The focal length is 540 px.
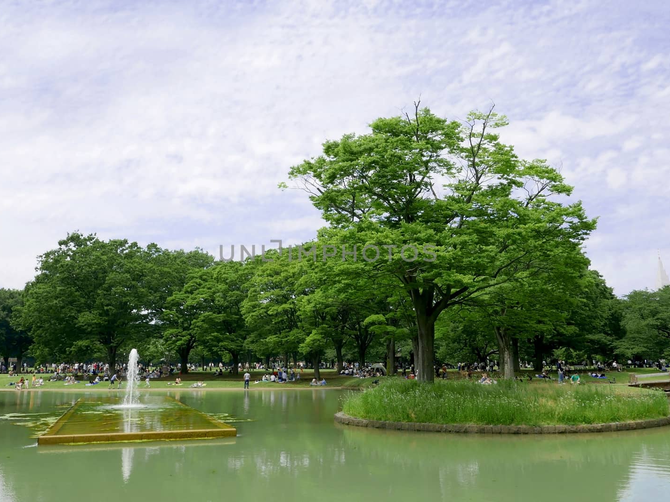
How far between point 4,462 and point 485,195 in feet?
61.7

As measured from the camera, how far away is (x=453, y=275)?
19117 mm

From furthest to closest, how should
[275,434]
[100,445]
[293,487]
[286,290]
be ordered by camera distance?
[286,290] → [275,434] → [100,445] → [293,487]

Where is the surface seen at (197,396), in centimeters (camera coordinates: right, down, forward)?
(-891, 943, 3480)

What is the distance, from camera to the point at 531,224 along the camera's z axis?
20.8 metres

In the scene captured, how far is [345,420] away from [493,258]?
830cm

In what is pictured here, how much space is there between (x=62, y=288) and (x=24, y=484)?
49.5 m

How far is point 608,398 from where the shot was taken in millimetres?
18150

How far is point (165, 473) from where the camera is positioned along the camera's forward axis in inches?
418

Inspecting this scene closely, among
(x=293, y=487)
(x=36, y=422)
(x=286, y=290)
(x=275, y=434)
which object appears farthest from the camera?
(x=286, y=290)

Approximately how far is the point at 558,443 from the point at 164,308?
54.7 meters

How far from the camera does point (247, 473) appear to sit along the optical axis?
35.4 feet

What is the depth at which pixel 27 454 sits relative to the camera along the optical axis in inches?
506

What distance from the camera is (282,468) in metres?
11.3

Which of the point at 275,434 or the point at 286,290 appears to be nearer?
the point at 275,434

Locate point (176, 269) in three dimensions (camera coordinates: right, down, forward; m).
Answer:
(-19.47, 2.25, 65.82)

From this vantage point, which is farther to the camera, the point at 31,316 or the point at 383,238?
the point at 31,316

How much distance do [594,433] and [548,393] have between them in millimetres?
2332

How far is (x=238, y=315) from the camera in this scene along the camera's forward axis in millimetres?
59647

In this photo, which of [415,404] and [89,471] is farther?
[415,404]

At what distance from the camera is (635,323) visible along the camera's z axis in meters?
44.2

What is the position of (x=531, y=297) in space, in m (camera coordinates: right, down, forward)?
(10.04, 2.35, 27.65)

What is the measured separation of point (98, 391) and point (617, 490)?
40.0 meters
